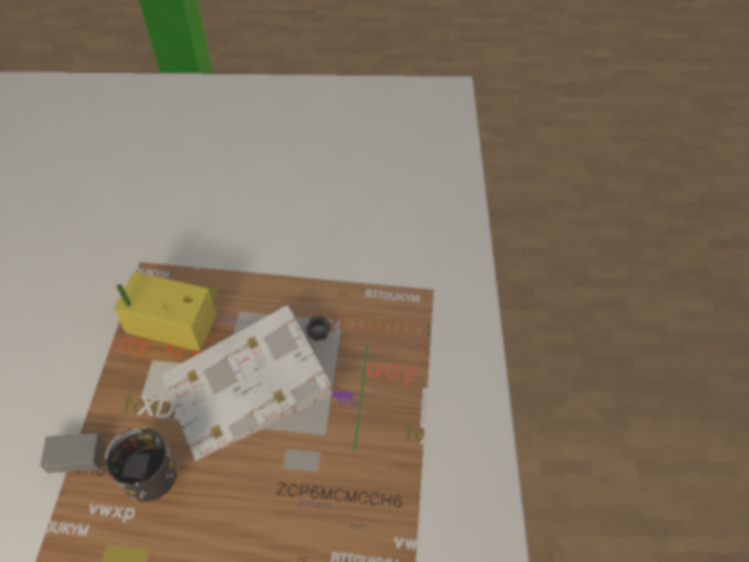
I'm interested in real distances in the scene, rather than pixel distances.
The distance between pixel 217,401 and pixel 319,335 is 0.14 m.
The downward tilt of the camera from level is 56 deg.
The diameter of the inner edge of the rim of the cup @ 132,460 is 0.06 m.
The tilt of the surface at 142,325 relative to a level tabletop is 90 deg.
